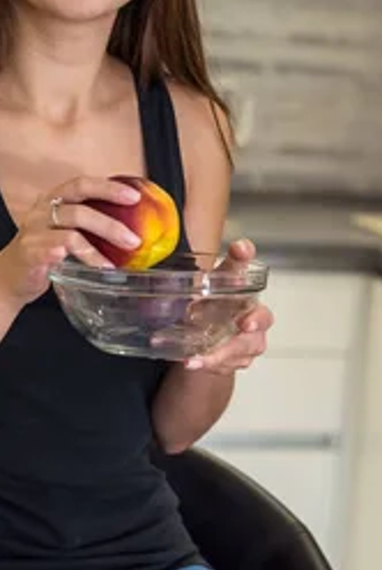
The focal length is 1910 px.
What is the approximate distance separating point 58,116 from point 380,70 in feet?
7.28

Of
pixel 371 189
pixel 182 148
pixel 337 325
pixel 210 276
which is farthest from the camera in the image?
pixel 371 189

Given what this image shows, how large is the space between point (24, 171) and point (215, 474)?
399 millimetres

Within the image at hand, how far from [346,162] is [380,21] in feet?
0.98

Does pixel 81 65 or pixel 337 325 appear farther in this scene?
pixel 337 325

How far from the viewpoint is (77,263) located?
157 centimetres

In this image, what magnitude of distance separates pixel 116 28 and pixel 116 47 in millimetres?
20

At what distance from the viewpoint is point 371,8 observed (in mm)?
3965

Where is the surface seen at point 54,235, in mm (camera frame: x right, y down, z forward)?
(-110, -40, 1536)

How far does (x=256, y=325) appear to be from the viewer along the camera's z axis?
1636 millimetres

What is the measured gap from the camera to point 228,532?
195 centimetres

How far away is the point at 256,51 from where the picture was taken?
154 inches

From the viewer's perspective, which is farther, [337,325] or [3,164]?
[337,325]

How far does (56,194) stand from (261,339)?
23 centimetres

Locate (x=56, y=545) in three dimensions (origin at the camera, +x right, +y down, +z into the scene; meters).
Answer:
(-0.12, 0.23, 1.71)

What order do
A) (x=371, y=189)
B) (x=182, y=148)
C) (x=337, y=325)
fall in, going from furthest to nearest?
(x=371, y=189) > (x=337, y=325) > (x=182, y=148)

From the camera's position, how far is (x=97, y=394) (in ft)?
5.80

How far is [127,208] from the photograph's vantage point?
1571 millimetres

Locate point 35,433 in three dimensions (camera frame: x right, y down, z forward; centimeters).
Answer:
(-14, 13, 173)

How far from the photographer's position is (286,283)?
334 centimetres

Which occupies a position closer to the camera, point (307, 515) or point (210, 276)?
point (210, 276)

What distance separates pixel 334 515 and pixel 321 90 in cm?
94

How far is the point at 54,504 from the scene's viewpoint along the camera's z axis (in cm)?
172
